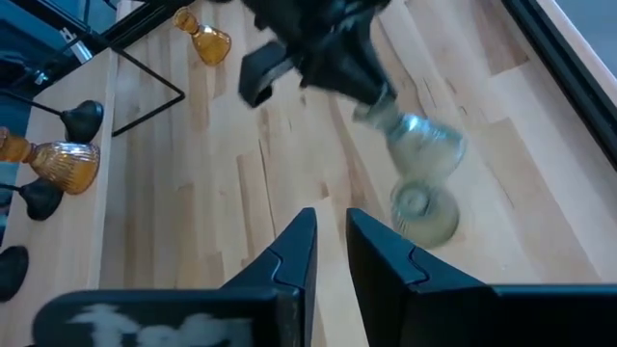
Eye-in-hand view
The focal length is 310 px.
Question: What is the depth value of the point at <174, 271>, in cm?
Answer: 47.4

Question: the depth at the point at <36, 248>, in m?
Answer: 0.390

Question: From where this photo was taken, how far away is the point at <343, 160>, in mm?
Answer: 407

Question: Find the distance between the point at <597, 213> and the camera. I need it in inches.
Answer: 11.1

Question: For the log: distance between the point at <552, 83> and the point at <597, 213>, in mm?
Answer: 141

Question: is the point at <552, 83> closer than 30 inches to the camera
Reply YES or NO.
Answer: YES

